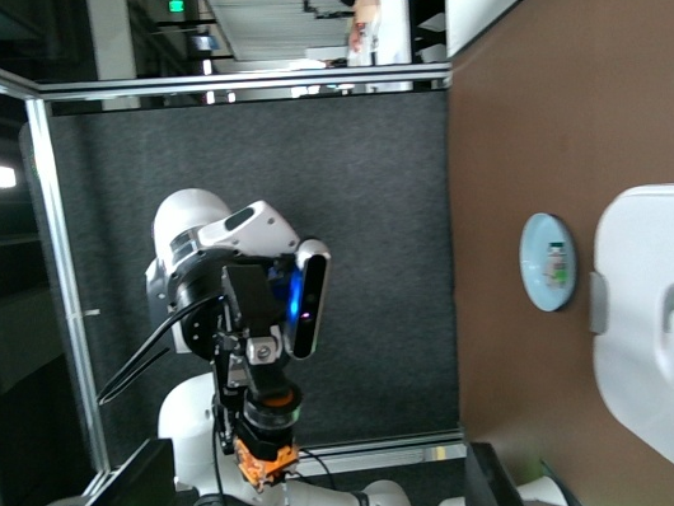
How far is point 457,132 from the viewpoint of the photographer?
1420 millimetres

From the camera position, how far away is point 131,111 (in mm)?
1547

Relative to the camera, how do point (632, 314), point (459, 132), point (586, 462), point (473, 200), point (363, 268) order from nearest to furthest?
point (632, 314), point (586, 462), point (473, 200), point (459, 132), point (363, 268)

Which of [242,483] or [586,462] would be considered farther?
[586,462]

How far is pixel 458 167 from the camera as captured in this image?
56.25 inches

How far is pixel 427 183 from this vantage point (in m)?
1.557

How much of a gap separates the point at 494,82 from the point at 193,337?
982 mm

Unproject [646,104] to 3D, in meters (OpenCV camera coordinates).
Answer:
(0.401, -0.192, 0.624)

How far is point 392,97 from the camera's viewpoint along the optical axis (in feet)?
5.011

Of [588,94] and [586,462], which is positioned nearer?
[588,94]

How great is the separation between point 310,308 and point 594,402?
0.607 meters

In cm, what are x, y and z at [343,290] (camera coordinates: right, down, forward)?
(2.4, 12.3, 160.6)

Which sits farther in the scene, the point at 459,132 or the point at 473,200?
the point at 459,132

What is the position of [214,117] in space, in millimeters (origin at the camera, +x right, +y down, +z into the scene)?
(-376, -416, 1546)

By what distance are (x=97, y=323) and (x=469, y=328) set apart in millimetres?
1189

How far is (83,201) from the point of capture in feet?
5.156

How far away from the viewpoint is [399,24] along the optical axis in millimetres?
2169

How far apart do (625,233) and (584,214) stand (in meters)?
0.370

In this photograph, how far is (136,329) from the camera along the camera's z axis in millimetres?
1623

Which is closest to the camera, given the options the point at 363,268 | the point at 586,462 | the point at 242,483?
the point at 242,483

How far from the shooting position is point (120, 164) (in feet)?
5.141

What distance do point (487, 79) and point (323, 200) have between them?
0.623 m

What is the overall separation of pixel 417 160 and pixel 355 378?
74.2cm
